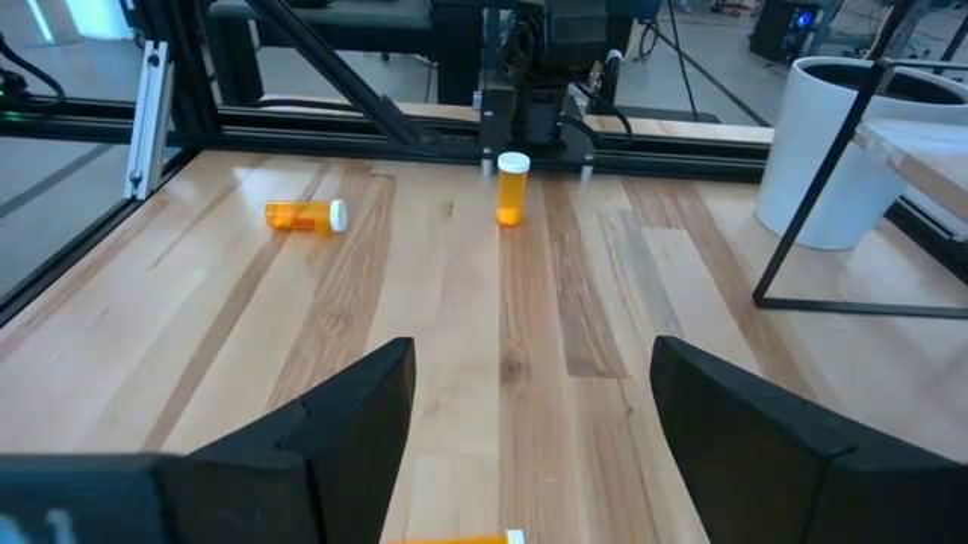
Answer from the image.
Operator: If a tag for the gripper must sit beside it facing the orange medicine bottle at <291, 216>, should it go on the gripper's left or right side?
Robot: left
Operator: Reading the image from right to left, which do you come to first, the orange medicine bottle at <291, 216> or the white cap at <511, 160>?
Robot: the white cap
